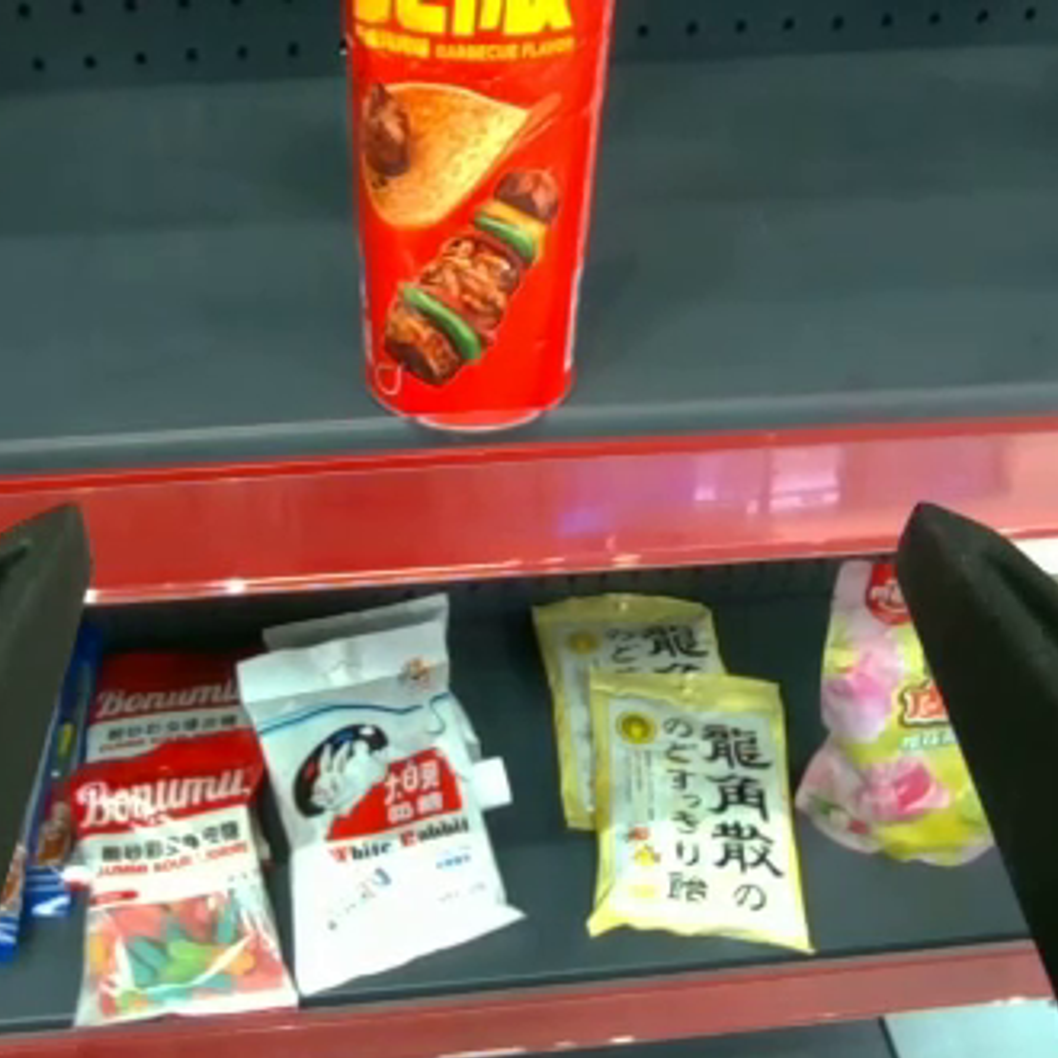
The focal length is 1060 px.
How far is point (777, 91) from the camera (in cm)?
50.7
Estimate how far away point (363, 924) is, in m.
0.637
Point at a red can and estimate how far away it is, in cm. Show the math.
Location: (476, 209)
Endpoints: (360, 216), (588, 216)
Size in pixels = 588 − 360 = 228 px
True size ≈ 5.9 cm
Distance from the camera = focal length × true size / size in pixels = 1060 × 5.9 / 228 = 27.4 cm
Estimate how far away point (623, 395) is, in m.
0.328
